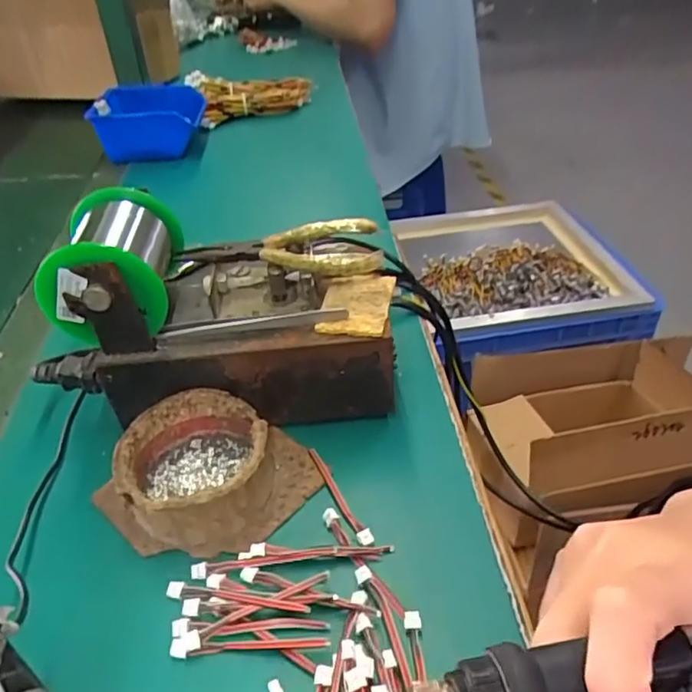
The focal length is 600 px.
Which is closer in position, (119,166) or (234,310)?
(234,310)

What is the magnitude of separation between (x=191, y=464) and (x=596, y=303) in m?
0.93

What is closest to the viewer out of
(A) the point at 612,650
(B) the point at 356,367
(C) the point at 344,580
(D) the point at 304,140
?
(A) the point at 612,650

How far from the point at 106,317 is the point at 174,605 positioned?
0.525 feet

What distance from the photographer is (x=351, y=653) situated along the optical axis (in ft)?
0.89

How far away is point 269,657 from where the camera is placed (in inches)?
11.15

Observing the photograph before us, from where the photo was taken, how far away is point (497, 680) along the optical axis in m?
0.17

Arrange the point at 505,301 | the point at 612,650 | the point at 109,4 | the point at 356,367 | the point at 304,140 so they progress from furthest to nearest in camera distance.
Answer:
1. the point at 505,301
2. the point at 304,140
3. the point at 109,4
4. the point at 356,367
5. the point at 612,650

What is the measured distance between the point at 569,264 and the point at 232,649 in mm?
1035

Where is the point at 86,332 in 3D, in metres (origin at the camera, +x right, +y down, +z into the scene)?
(-0.152, -0.008, 0.352)

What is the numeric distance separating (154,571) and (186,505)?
0.05 metres

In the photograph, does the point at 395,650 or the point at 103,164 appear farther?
the point at 103,164

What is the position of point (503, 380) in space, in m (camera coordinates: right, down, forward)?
(0.257, 0.056, 0.977)

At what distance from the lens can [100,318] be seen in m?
0.34

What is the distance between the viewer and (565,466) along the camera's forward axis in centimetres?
78.9

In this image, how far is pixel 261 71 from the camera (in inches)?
67.80

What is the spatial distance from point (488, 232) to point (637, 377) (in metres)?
0.56

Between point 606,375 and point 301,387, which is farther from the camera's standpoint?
point 606,375

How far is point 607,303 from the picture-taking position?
1095 mm

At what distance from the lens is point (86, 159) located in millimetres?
858

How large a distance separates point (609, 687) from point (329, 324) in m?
0.24

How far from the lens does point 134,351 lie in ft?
1.18

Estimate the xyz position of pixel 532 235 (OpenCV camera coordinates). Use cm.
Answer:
(44.6, -26.4, 143.5)
